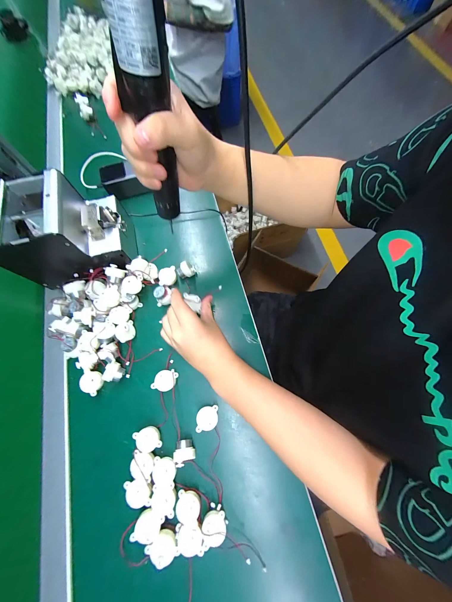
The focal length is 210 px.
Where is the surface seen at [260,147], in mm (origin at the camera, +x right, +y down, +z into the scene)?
(311, -1380, 1868)

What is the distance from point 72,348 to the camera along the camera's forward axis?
35.4 cm

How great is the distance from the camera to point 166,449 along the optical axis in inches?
12.67

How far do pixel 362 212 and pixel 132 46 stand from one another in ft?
1.044

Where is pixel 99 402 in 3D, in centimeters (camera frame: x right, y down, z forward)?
(-21.3, 17.0, 34.9)

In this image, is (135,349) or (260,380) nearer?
(260,380)

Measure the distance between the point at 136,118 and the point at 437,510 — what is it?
0.455 m

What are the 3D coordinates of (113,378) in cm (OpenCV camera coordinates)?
(-18.7, 12.8, 34.5)

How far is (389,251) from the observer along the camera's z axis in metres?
0.261

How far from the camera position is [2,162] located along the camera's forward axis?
36.6cm

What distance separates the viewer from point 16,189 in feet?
1.083

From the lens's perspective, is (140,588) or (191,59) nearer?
(140,588)

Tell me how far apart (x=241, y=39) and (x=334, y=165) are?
210 millimetres

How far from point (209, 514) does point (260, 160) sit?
1.637ft

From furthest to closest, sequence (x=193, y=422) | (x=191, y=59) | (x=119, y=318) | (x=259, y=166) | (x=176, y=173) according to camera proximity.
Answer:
(x=191, y=59)
(x=119, y=318)
(x=193, y=422)
(x=259, y=166)
(x=176, y=173)

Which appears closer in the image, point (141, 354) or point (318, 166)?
point (318, 166)

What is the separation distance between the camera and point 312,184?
0.320 m

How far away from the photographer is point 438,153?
0.206 metres

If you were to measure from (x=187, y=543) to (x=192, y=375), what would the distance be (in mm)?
207

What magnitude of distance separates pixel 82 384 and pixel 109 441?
102 millimetres

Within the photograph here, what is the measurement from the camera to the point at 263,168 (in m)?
0.296

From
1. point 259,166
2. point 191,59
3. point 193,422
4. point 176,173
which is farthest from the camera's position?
point 191,59

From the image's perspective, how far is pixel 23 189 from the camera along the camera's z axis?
32.9 cm
